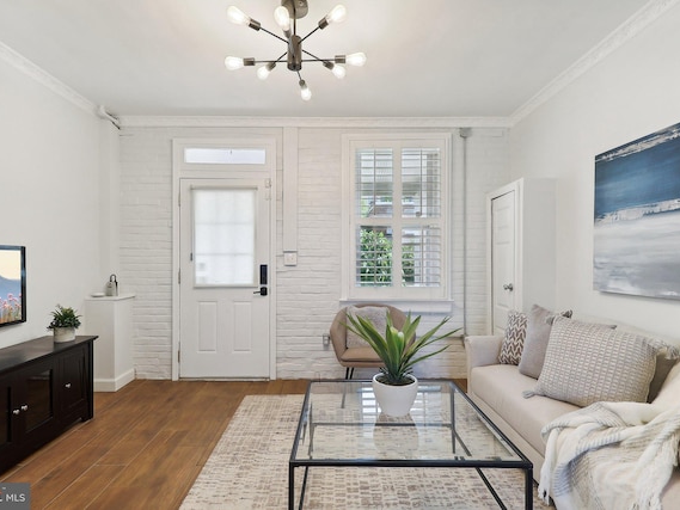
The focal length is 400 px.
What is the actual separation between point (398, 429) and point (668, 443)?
3.31ft

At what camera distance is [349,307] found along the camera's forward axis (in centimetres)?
383

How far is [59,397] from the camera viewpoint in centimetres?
259

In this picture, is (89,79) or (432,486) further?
(89,79)

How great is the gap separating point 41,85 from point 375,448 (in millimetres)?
3475

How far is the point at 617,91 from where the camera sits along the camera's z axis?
8.38 ft

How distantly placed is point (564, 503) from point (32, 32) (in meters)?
3.82

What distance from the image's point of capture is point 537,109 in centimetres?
355

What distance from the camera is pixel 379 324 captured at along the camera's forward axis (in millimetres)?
3718

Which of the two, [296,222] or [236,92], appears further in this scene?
[296,222]

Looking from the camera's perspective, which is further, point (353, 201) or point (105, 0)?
point (353, 201)

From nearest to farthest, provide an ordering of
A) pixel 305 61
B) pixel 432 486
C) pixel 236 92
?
1. pixel 432 486
2. pixel 305 61
3. pixel 236 92

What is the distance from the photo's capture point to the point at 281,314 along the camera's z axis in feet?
13.0

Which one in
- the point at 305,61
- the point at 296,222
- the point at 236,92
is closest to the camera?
the point at 305,61

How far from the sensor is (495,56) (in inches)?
110

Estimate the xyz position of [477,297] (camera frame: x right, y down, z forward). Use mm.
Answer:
(1365, 429, 4029)

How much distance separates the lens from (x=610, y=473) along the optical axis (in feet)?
4.86

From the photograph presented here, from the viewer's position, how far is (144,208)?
12.9ft

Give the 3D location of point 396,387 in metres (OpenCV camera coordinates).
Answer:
(0.28, 0.67, 2.02)

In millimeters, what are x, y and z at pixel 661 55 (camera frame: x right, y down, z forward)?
(1742, -1082, 2222)

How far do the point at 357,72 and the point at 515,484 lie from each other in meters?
2.85

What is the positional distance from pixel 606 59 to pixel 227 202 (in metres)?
3.22

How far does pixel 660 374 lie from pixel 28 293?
12.9 ft
